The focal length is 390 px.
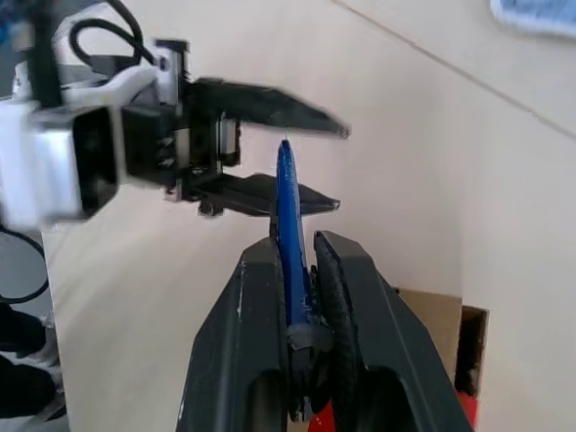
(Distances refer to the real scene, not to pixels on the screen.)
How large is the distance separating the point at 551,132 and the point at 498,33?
112 millimetres

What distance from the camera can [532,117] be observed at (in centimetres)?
27.4

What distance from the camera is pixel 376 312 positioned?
0.066 meters

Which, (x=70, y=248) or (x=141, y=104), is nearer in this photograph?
(x=141, y=104)

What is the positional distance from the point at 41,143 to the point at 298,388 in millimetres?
120

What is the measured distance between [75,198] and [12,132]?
0.029 m

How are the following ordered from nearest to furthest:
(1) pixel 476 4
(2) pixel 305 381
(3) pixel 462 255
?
(2) pixel 305 381, (3) pixel 462 255, (1) pixel 476 4

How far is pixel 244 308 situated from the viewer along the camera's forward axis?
0.064 meters

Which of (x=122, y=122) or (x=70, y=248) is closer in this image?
(x=122, y=122)

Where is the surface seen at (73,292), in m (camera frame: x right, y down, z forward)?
(-0.190, 0.068, 0.335)

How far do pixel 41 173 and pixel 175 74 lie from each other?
0.077 metres

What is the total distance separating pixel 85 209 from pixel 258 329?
113mm

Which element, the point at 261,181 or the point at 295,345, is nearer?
the point at 295,345

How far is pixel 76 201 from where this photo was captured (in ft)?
0.460

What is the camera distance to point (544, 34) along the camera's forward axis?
30.5cm

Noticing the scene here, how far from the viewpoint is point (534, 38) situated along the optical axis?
30.7cm

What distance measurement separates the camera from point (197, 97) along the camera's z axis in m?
0.184

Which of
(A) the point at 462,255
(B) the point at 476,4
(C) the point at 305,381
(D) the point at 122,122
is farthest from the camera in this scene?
(B) the point at 476,4

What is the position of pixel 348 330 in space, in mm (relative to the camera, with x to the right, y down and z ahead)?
(10, 19, 64)

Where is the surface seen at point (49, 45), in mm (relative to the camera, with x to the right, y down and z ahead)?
(-88, -63, 139)

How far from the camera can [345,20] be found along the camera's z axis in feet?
1.319

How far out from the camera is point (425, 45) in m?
0.344
